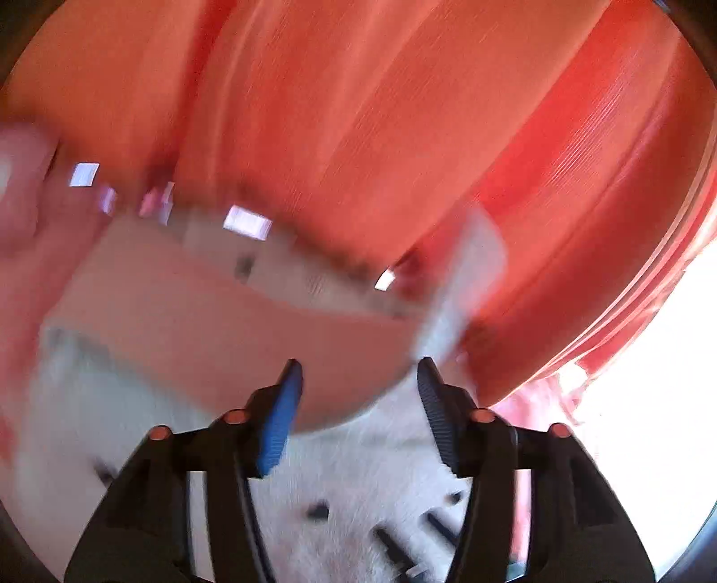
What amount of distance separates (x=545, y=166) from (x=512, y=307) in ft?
0.650

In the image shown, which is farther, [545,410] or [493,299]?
[545,410]

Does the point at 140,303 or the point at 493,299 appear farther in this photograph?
the point at 493,299

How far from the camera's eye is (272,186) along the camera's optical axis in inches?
9.91

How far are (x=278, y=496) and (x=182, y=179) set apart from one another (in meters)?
0.322

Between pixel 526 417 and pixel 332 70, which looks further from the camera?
pixel 526 417

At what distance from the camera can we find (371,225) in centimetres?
28.3

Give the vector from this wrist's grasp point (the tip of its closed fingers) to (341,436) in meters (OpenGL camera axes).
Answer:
(-0.013, -0.108, -0.118)

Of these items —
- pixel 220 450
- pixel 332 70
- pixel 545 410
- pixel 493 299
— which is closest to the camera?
pixel 220 450

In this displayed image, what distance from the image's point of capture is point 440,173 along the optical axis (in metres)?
0.241

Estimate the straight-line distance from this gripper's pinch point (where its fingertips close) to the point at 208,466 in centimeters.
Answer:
8.6

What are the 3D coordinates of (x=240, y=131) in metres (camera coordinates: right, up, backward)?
(-0.108, 0.152, -0.212)

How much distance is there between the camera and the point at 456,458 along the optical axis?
6.6 cm

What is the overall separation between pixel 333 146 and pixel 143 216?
0.241 m

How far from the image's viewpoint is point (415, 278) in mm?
383

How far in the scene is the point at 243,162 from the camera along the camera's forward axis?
23.4 centimetres

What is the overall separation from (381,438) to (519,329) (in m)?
0.239

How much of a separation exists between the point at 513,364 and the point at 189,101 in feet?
1.653

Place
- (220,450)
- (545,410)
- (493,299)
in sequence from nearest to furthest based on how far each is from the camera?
(220,450)
(493,299)
(545,410)

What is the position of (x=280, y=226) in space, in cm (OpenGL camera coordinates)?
(-8.1, 7.2, -28.9)

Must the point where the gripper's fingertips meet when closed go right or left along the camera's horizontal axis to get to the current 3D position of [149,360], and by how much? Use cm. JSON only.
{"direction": "left", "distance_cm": 17.6}

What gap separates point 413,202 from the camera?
0.871ft

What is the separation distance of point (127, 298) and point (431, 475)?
0.378 metres

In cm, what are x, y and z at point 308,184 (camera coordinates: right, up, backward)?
(-4.5, 10.3, -24.8)

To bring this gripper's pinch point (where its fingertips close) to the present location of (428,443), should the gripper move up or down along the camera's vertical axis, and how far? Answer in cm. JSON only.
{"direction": "down", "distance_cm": 15.0}

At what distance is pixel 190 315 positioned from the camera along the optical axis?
228mm

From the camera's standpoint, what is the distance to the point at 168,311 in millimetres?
217
